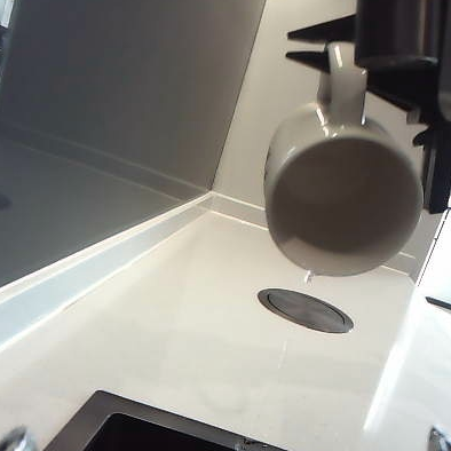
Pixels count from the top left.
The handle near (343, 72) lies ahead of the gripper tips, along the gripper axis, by 22cm.
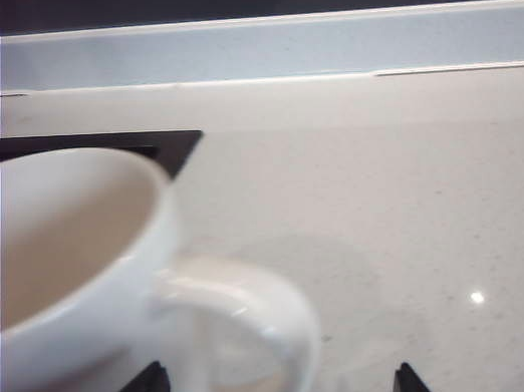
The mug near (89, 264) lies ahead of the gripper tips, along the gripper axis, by 6cm.
